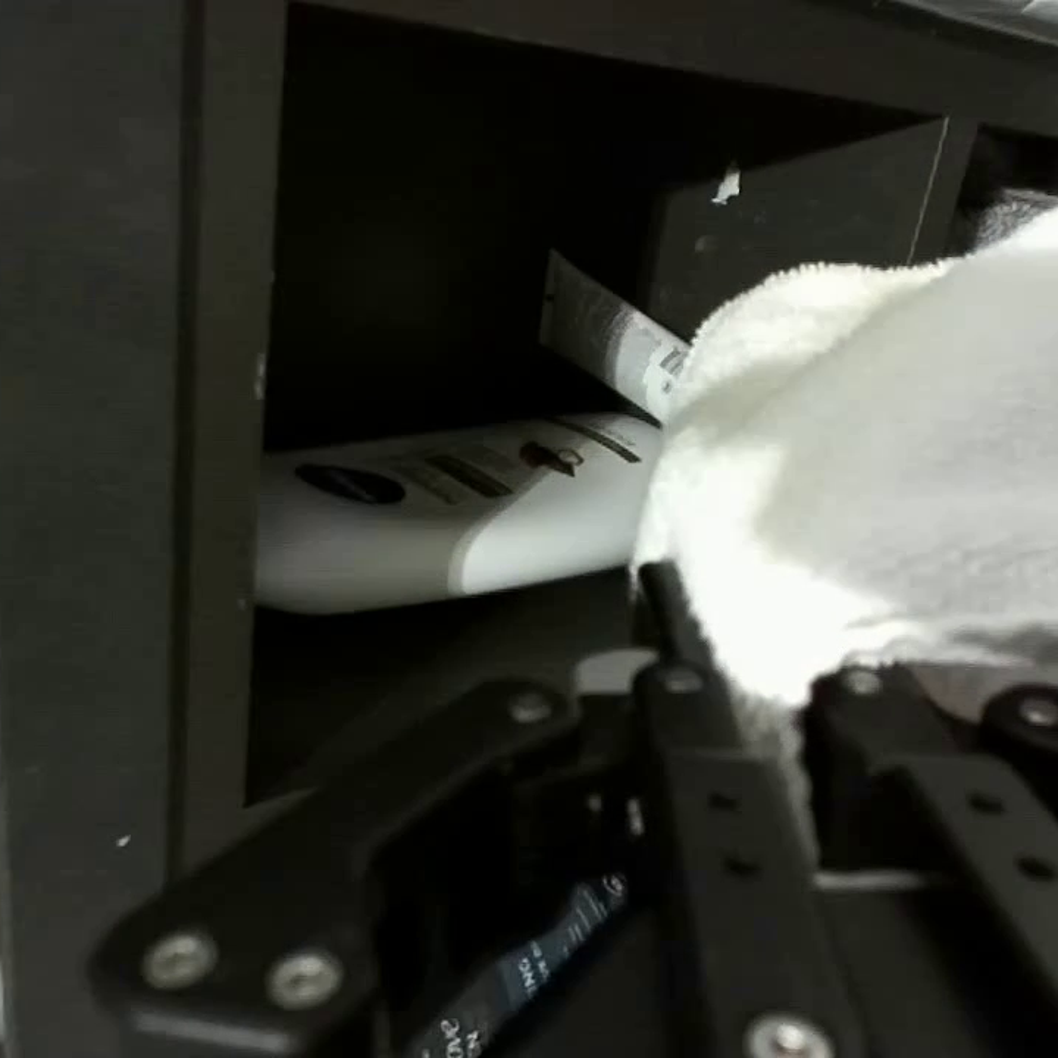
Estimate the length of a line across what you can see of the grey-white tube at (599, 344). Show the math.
Physical size ≈ 3.5 cm
Edge pixels: (582, 369), (628, 303)
Size in the image = √((628 − 582)² + (369 − 303)²) = 80 px
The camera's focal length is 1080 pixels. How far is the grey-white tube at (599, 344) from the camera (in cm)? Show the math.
Distance = focal length × physical size / size in the image = 1080 × 3.5 / 80 = 47.2 cm
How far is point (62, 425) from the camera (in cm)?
20.7
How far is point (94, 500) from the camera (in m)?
0.217
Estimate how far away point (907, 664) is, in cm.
14.1
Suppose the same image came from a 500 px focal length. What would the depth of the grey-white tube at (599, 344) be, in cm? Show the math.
Distance = focal length × physical size / size in the image = 500 × 3.5 / 80 = 21.9 cm
